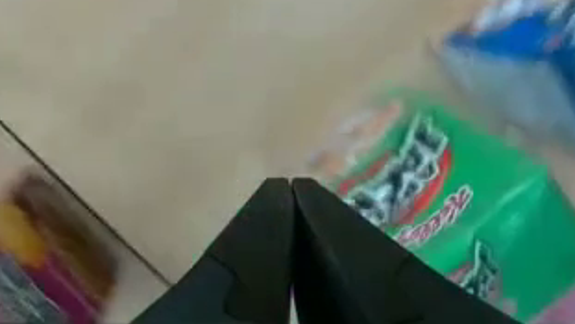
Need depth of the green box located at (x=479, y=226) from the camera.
approximately 161 mm
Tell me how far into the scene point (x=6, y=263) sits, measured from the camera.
approximately 234 mm
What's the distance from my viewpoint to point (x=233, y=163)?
approximately 269 mm
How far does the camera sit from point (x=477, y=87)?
approximately 256 mm
